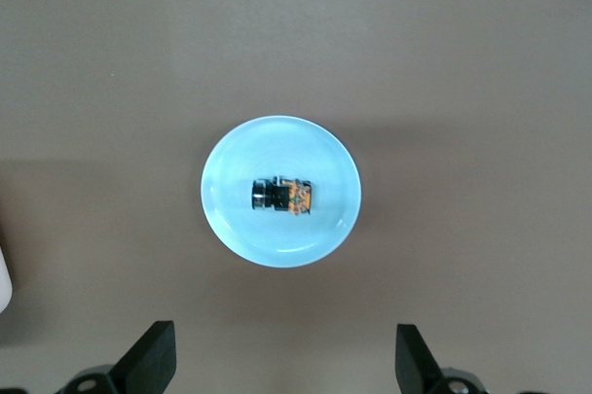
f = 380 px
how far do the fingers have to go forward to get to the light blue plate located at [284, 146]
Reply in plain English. About 0.28 m.
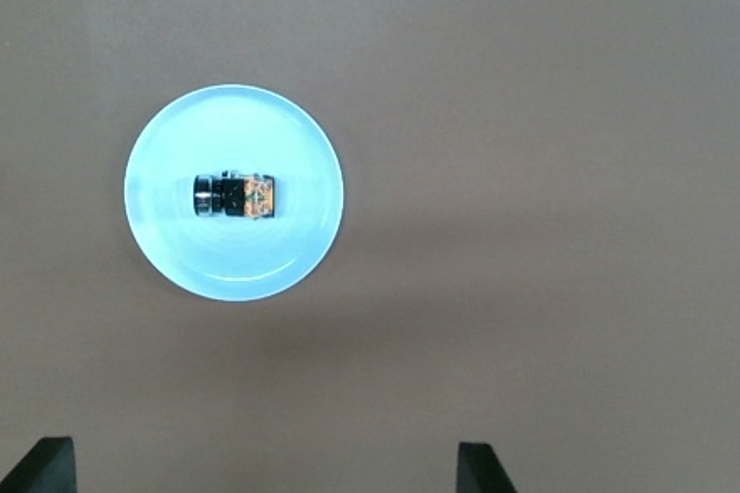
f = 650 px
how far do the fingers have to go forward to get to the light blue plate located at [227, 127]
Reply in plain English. About 0.41 m.
